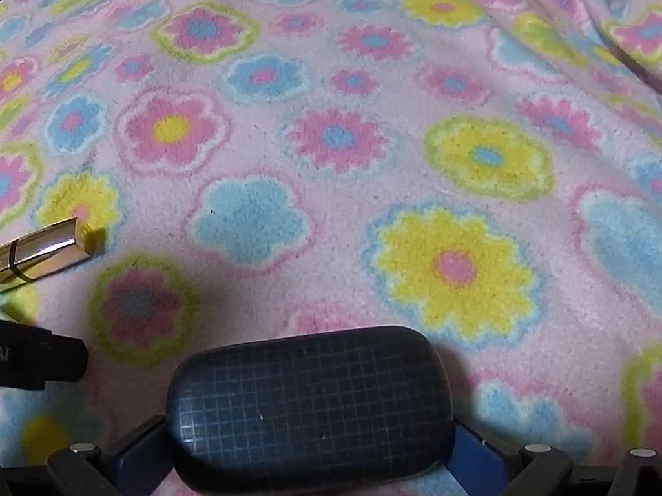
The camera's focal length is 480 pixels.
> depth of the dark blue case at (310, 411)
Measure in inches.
4.7 in.
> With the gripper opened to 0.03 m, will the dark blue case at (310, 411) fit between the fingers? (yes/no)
No.
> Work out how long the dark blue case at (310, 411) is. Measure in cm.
7.5 cm.
